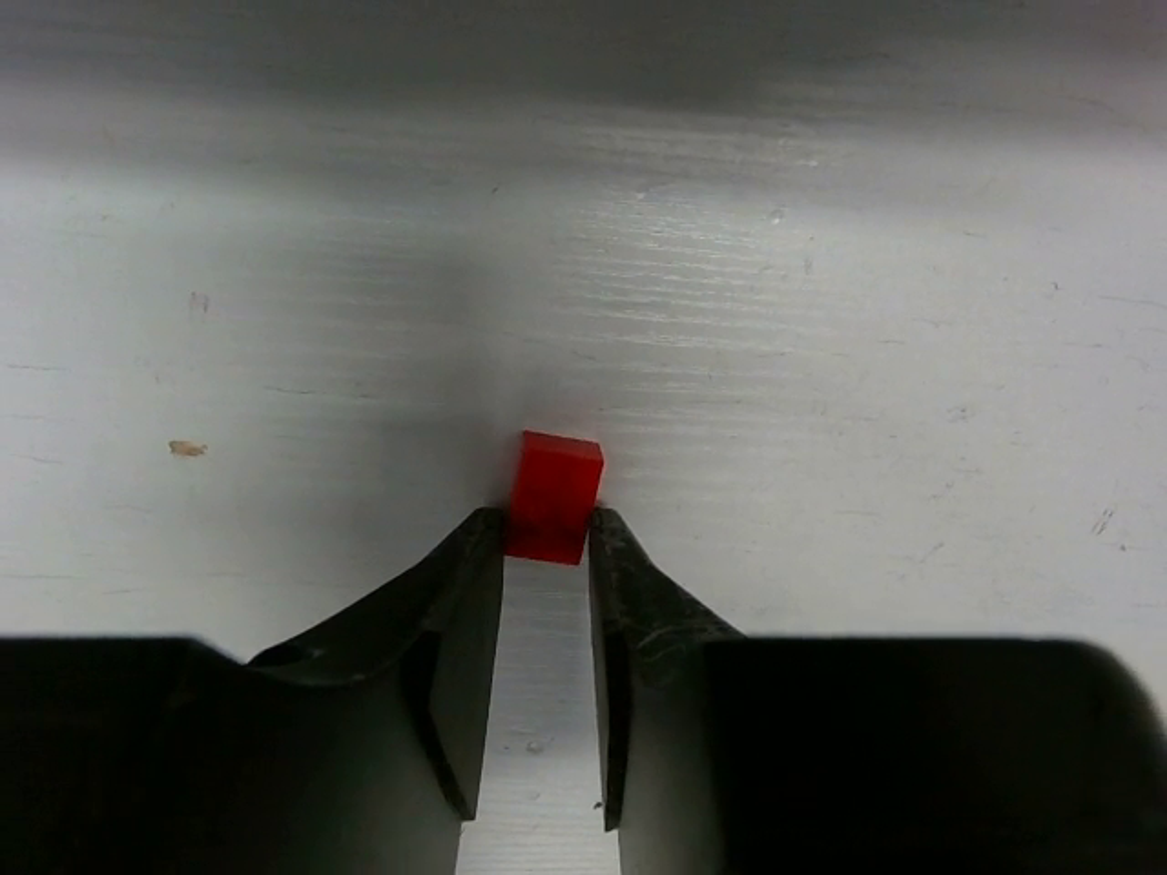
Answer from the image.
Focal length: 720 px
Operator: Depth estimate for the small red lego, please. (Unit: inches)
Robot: 5.5 inches
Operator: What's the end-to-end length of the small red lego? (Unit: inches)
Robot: 1.0 inches
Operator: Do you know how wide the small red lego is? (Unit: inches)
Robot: 0.6 inches
